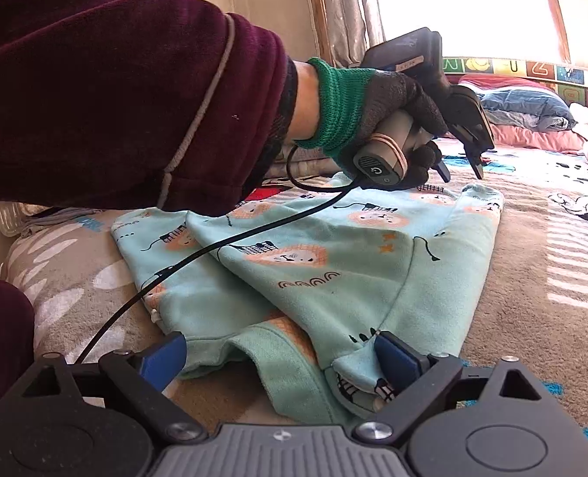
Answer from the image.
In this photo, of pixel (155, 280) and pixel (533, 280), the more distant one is pixel (155, 280).
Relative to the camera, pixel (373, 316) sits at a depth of 6.4 inches.
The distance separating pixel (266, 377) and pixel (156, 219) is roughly 14.3 inches.
